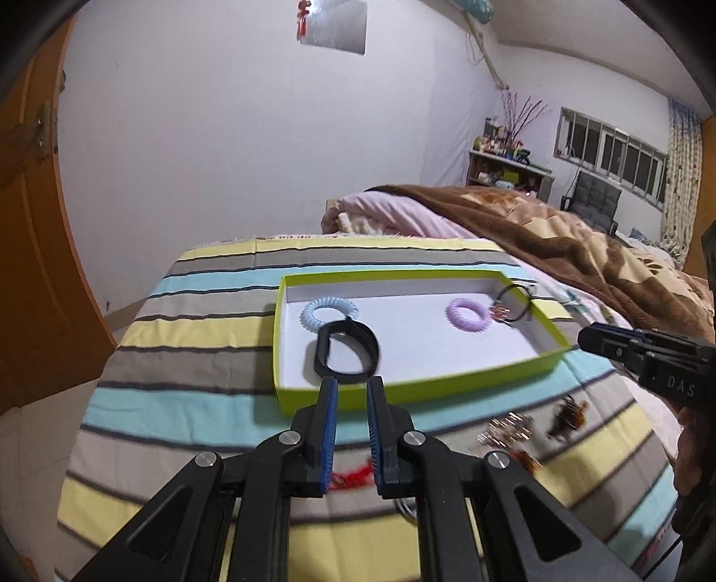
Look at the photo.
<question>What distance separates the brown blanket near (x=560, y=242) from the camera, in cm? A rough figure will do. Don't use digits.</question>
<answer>Sixty centimetres.</answer>
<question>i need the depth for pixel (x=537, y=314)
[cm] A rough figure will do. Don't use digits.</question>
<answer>Twenty-seven centimetres.</answer>
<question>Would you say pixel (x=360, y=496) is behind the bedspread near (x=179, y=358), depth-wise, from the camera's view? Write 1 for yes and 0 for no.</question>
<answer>0</answer>
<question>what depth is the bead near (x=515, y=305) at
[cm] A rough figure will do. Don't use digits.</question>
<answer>Thirty centimetres.</answer>
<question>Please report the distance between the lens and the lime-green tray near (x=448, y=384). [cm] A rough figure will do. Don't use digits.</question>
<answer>Twenty centimetres.</answer>
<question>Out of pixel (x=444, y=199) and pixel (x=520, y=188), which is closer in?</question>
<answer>Pixel (x=444, y=199).</answer>
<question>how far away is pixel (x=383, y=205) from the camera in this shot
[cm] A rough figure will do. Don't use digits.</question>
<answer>Sixty-eight centimetres.</answer>
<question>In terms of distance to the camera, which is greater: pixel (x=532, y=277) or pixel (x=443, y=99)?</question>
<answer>Pixel (x=443, y=99).</answer>
